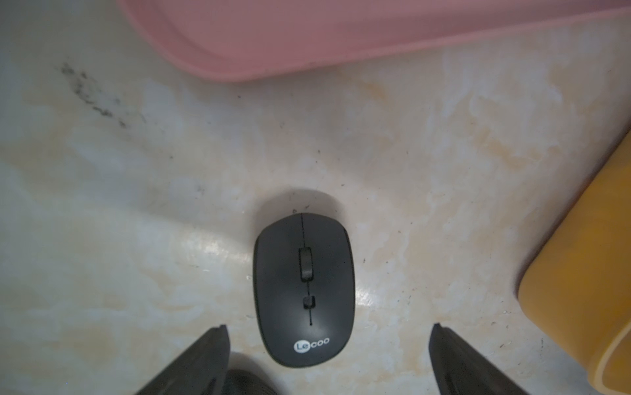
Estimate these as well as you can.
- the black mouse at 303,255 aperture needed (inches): 2.2
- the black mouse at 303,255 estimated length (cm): 8.5
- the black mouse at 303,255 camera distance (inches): 4.6
